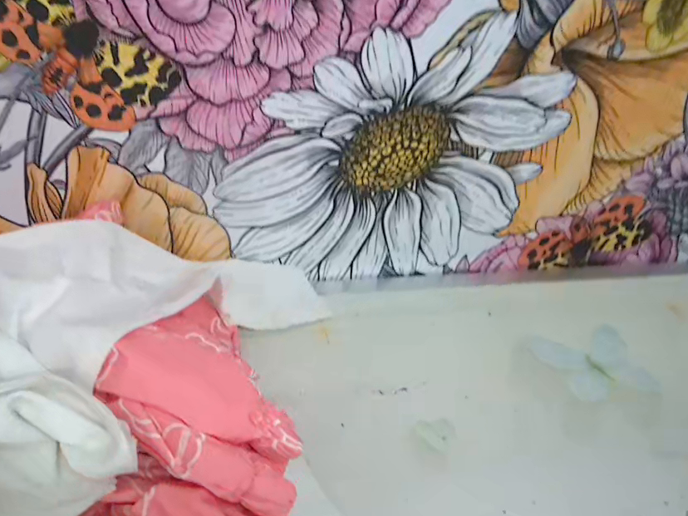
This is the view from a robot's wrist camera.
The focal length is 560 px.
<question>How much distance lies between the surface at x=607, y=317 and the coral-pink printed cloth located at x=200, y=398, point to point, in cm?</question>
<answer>47.6cm</answer>
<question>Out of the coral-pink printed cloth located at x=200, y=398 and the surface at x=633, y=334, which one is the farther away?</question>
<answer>The surface at x=633, y=334</answer>
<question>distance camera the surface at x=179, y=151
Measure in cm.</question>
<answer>49.6cm</answer>
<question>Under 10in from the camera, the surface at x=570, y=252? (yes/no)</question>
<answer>No</answer>
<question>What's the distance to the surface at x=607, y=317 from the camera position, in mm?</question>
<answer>623mm</answer>
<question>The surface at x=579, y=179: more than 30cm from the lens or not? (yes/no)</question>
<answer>Yes</answer>
